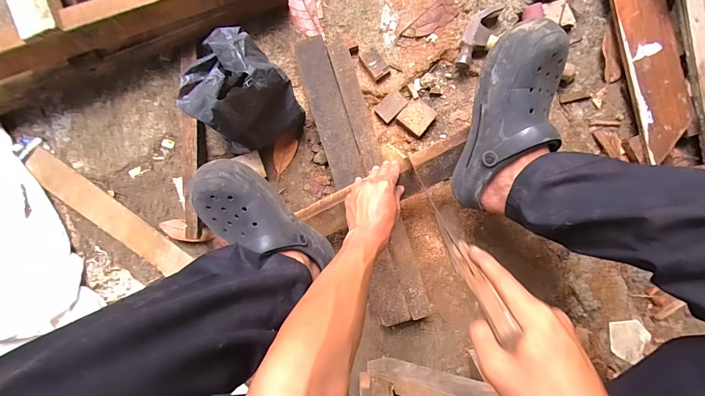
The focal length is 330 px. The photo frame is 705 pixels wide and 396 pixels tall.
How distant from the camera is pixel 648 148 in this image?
61.8cm

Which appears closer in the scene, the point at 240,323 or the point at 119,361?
the point at 119,361

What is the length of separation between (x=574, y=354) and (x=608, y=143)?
1.835 feet

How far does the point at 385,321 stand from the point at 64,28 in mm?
740

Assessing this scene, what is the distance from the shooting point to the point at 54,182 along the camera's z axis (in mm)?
675

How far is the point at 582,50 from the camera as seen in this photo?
66.1cm

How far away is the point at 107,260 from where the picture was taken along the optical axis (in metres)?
0.68

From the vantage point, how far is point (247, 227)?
1.634ft

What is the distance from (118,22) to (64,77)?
0.18 m

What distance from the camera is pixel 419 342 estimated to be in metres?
0.67

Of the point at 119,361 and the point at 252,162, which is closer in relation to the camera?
the point at 119,361

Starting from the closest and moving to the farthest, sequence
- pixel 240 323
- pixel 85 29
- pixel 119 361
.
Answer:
1. pixel 119 361
2. pixel 240 323
3. pixel 85 29

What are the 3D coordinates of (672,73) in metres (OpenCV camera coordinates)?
(0.587, -0.229, 0.607)

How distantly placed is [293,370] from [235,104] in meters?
0.41

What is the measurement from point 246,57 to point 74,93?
1.335 ft

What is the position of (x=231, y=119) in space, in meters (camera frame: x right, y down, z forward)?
(-0.197, -0.127, 0.539)

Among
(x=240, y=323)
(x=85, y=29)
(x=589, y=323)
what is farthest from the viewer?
(x=589, y=323)

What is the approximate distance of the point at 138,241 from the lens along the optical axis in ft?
2.17

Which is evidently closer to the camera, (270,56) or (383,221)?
(383,221)

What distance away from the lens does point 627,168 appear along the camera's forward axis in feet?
1.24

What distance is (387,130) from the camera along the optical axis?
0.68 m

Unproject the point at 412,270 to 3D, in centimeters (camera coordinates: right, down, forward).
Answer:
(11.1, 13.3, 61.2)

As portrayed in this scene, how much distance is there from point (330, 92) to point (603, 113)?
0.54 m
